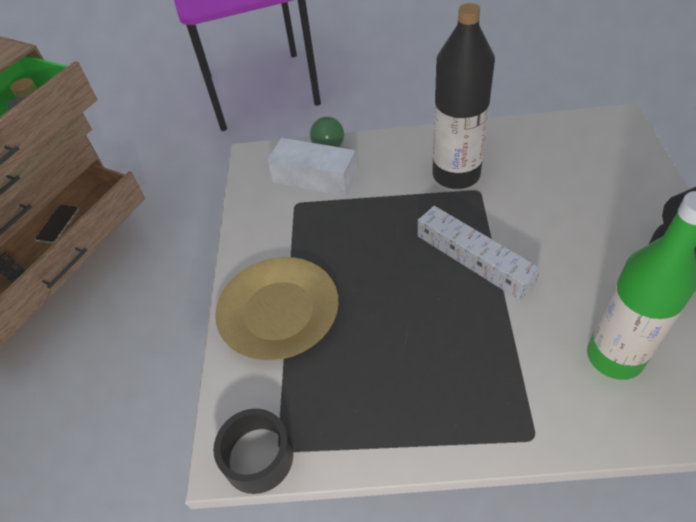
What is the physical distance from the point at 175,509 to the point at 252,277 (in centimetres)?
72.4

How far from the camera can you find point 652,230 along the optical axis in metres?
0.921

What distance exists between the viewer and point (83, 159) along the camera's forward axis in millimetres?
1698

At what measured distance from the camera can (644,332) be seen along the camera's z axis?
67.4 centimetres

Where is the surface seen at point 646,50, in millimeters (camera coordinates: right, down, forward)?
(1198, -845, 2279)

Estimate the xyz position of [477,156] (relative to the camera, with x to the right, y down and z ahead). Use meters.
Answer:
(0.220, -0.179, 0.969)

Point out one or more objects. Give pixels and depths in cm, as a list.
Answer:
- bottle [462, 102]: 87.4 cm
- box [478, 252]: 86.9 cm
- block [313, 166]: 100.4 cm
- ball [327, 131]: 106.1 cm

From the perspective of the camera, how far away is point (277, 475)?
701 millimetres

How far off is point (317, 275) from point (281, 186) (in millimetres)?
239

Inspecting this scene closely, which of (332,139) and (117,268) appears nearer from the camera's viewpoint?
(332,139)

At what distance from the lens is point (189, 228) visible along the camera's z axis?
6.176 feet

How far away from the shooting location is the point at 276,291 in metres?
0.906

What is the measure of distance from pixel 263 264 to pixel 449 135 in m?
0.370

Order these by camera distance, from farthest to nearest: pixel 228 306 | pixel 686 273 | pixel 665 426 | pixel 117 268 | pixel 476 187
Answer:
pixel 117 268 → pixel 476 187 → pixel 228 306 → pixel 665 426 → pixel 686 273

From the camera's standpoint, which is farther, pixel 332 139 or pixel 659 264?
pixel 332 139

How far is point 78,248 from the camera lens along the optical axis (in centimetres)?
160.4

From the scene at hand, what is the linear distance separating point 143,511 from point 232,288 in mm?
742

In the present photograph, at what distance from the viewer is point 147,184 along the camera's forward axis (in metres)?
2.040
